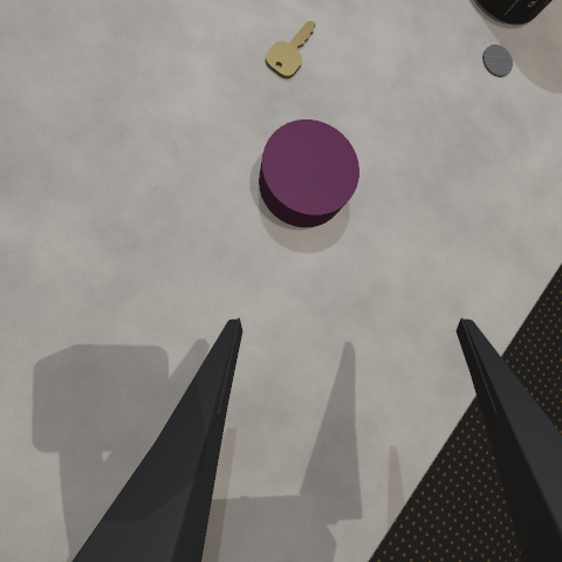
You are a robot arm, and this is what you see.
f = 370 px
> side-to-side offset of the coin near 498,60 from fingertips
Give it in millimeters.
Should be 116 mm right.
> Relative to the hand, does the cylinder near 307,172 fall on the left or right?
Should be left.
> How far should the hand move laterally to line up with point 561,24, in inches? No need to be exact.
Close to 7 in right.
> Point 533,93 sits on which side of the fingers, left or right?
Right!
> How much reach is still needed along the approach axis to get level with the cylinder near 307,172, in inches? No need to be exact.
The cylinder near 307,172: 4 in.
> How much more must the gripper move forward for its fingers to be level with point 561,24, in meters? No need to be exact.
0.26 m or so.
